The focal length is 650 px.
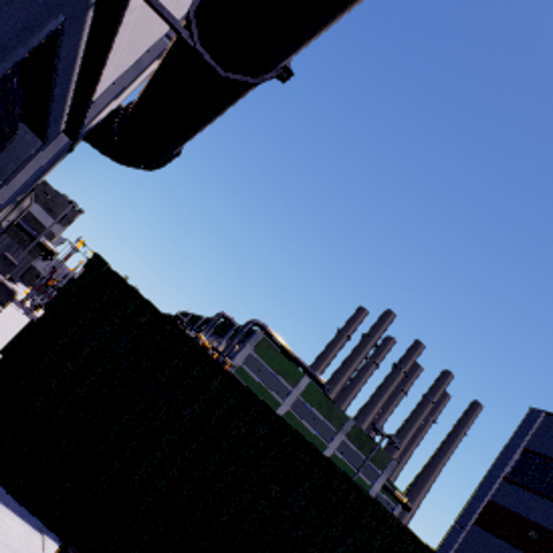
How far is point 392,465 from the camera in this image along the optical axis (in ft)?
266

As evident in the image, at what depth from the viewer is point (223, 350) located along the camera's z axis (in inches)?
2927

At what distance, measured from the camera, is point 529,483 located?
107 ft

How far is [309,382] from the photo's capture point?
3041 inches

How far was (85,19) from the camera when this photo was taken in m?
5.71

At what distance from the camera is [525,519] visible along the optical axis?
31175 millimetres
